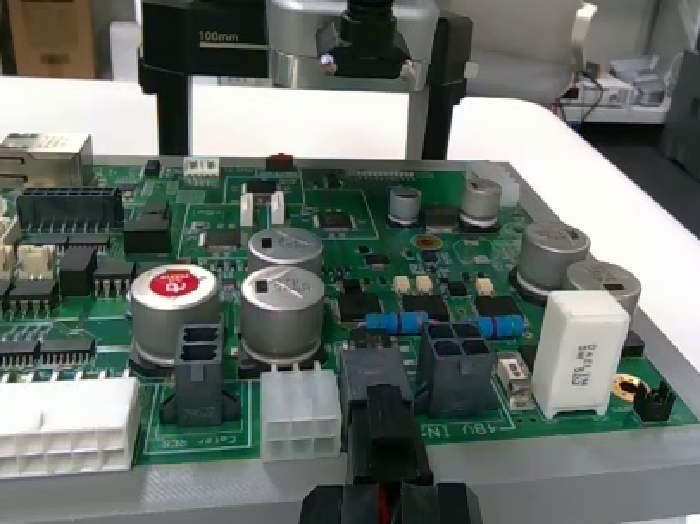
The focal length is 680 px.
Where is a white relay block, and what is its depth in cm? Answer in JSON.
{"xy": [581, 345], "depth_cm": 13.3}
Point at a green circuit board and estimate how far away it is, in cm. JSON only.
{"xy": [366, 199], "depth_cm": 23.1}
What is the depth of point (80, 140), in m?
0.230
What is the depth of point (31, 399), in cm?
11.7
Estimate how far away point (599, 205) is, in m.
0.627
